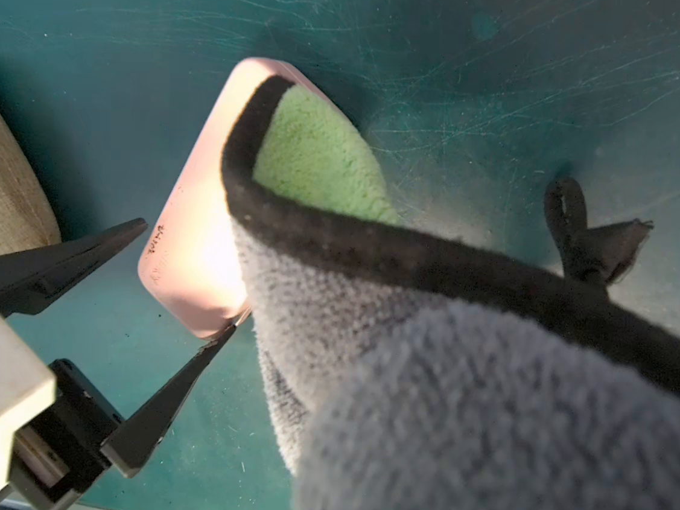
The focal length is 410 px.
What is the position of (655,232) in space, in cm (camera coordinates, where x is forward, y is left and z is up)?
(16.7, -14.8, 1.0)

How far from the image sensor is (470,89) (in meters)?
0.190

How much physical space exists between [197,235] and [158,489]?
0.838 feet

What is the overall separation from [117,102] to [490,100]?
0.245m

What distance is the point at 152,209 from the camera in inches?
12.16

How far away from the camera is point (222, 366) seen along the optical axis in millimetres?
318

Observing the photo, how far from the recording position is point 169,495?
1.286 feet

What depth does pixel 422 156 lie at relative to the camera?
21.0cm

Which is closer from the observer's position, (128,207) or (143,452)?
(143,452)

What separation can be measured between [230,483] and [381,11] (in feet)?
1.106

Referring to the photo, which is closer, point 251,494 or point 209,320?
point 209,320

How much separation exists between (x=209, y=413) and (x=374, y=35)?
0.914 feet

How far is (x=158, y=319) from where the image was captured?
1.102 feet

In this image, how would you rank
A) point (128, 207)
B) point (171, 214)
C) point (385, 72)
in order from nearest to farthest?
1. point (385, 72)
2. point (171, 214)
3. point (128, 207)

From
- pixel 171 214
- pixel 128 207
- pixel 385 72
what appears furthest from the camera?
pixel 128 207

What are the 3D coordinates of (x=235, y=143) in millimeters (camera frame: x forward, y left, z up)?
(86, 20, 21)

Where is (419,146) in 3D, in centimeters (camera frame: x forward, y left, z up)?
(21.0, -4.3, 5.4)

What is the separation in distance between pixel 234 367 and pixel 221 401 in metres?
0.032

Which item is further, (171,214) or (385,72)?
(171,214)

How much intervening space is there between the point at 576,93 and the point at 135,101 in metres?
0.268

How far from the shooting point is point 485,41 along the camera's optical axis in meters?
0.181

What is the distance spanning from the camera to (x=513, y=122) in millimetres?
184

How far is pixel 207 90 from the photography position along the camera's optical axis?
10.29 inches
